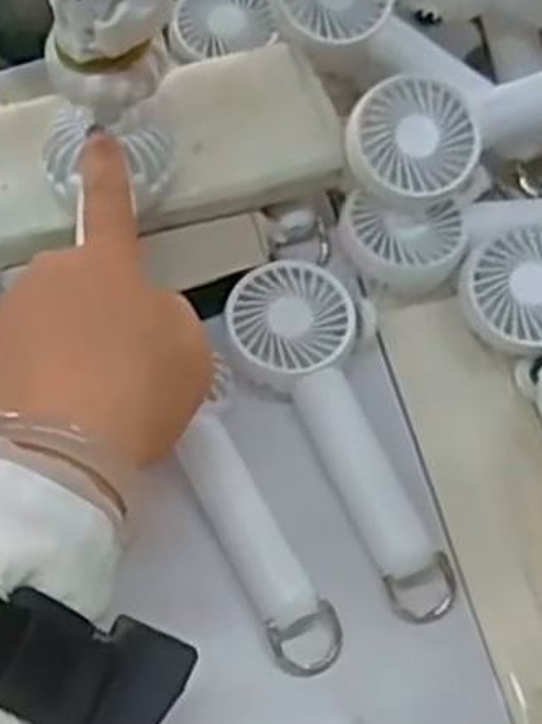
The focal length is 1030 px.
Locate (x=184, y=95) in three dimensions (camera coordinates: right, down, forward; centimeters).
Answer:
(-4.1, -12.3, 48.7)

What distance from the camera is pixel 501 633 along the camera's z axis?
0.427 m

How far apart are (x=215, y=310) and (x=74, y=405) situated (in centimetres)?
13.8

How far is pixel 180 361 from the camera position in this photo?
0.375 metres

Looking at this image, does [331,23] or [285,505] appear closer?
[285,505]

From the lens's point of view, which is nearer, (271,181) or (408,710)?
(408,710)

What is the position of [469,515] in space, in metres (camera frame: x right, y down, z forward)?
(0.084, 0.066, 0.451)

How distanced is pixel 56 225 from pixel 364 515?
184 millimetres

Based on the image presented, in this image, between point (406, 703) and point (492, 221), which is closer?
point (406, 703)

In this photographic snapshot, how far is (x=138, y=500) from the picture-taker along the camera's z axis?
0.437 m

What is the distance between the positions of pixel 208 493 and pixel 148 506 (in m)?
0.027

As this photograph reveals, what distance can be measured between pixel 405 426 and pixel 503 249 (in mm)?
89

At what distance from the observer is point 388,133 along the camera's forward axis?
1.543 feet

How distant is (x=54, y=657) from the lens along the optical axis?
299mm

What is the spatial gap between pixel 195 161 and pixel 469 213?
12.9 cm

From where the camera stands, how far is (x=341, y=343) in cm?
45.9

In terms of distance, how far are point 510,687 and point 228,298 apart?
20.1cm

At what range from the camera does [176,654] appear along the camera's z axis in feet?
1.143

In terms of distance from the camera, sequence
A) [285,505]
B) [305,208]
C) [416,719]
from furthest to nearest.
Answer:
[305,208] → [285,505] → [416,719]

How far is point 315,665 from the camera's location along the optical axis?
412 millimetres

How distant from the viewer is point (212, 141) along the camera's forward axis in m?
0.477

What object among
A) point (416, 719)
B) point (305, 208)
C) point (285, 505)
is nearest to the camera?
point (416, 719)

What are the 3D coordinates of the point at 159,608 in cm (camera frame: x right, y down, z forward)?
(-4.6, 10.2, 42.2)
